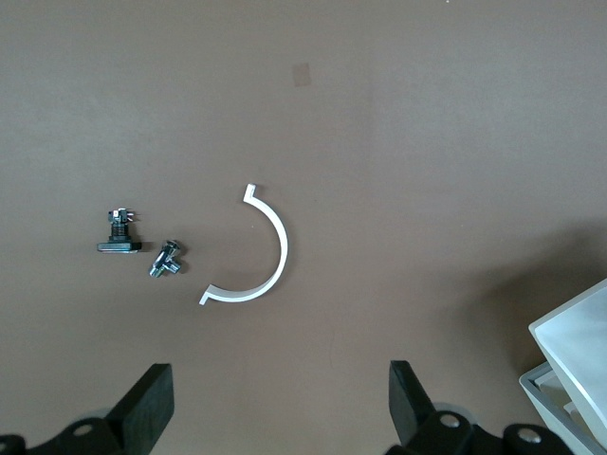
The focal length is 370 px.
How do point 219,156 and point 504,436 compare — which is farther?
point 219,156

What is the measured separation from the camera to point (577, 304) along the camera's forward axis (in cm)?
39.4

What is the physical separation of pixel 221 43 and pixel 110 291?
1.332 feet

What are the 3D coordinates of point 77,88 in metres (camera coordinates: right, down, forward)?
(-0.325, -0.203, 0.517)

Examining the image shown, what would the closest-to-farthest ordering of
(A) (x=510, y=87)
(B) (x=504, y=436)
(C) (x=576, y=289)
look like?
(B) (x=504, y=436) < (A) (x=510, y=87) < (C) (x=576, y=289)

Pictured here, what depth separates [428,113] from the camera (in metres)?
0.511

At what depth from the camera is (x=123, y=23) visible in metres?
0.500

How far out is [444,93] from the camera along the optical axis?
50.6 cm

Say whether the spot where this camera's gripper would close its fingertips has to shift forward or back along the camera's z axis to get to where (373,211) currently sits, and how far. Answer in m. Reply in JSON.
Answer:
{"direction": "forward", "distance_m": 0.373}

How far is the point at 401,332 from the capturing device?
1.869 ft

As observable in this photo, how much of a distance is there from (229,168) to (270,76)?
141mm

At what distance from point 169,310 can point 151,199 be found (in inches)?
6.86

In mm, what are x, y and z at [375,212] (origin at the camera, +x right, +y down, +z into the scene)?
(100, -27, 538)

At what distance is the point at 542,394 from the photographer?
20.70 inches

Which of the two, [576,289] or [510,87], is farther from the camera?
[576,289]

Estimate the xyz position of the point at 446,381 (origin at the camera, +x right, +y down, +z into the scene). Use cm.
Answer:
(22.3, 23.9, 58.2)

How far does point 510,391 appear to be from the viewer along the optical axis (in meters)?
0.582

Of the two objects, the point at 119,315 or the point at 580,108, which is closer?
the point at 580,108

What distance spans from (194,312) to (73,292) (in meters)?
0.194

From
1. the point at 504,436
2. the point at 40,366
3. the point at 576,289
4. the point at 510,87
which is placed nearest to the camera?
the point at 504,436

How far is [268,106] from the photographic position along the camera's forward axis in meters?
0.515

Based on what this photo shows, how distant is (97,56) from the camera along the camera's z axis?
1.669ft

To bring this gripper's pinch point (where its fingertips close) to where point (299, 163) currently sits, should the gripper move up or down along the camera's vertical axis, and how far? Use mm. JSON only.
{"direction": "up", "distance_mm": 160}

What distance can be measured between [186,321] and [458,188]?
459mm

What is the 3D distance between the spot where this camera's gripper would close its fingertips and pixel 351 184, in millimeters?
397

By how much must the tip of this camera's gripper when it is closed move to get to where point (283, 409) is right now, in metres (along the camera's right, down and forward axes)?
(-0.028, 0.228, 0.435)

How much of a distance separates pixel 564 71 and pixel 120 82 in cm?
61.4
